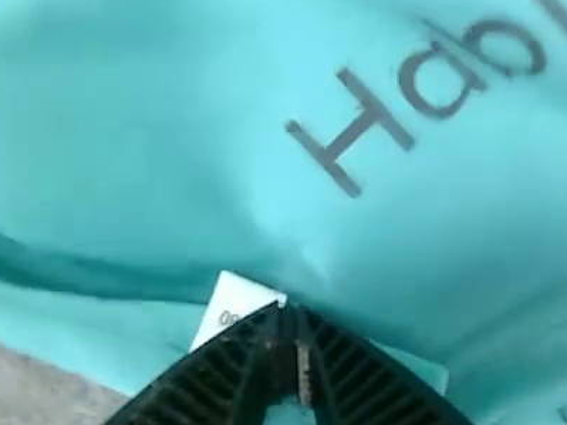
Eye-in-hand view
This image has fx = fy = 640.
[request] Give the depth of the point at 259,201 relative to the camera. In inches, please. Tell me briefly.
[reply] In this image, the depth of the point at 259,201 is roughly 5.5 inches.
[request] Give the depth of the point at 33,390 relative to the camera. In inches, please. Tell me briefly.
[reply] In this image, the depth of the point at 33,390 is roughly 7.6 inches.
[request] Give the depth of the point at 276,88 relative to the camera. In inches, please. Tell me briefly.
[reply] In this image, the depth of the point at 276,88 is roughly 5.0 inches.
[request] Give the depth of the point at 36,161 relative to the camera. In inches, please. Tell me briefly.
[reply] In this image, the depth of the point at 36,161 is roughly 5.7 inches.
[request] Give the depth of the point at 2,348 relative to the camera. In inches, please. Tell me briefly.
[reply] In this image, the depth of the point at 2,348 is roughly 7.4 inches.
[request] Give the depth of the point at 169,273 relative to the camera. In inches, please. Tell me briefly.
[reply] In this image, the depth of the point at 169,273 is roughly 5.9 inches.
